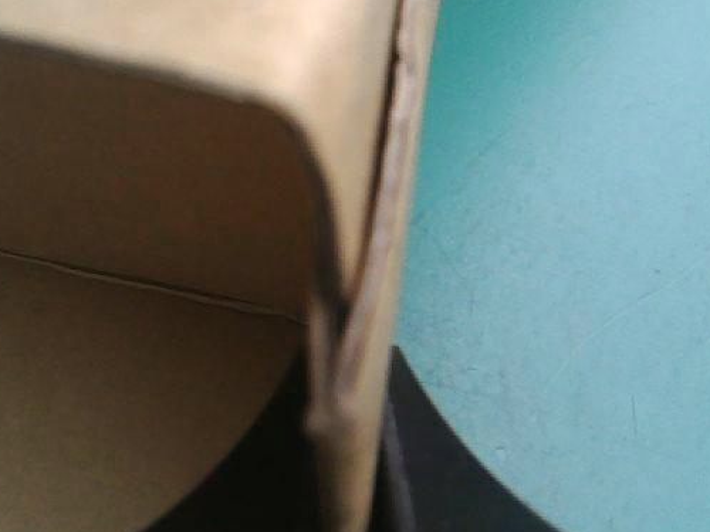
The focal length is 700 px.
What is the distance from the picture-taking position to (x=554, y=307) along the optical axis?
0.835 ft

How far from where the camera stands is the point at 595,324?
25.2 centimetres

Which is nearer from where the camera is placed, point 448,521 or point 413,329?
point 448,521

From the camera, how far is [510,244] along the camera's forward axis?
265 millimetres

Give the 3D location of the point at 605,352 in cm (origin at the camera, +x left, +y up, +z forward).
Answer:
(-8.6, -2.9, 24.8)

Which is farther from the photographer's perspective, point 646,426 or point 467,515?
point 646,426

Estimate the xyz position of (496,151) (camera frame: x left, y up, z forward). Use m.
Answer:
(-0.058, 0.047, 0.284)

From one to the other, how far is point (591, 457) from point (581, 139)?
5.02 inches

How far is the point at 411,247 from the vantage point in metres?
0.263

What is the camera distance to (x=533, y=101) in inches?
11.67

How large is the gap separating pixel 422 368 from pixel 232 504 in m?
0.172

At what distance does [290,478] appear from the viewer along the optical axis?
8.1cm

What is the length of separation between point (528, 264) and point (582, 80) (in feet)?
0.317

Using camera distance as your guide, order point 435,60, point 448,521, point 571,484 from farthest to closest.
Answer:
point 435,60
point 571,484
point 448,521

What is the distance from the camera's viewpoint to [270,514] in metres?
0.073

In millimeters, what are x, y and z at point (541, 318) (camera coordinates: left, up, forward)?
(-66, -18, 252)

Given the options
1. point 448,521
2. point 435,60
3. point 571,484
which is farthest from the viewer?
point 435,60

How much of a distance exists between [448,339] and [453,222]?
48mm

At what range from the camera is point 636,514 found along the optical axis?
22.5cm

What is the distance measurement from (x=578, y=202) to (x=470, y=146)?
0.047 meters

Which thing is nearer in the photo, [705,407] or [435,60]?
[705,407]

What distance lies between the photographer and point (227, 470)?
3.24 inches
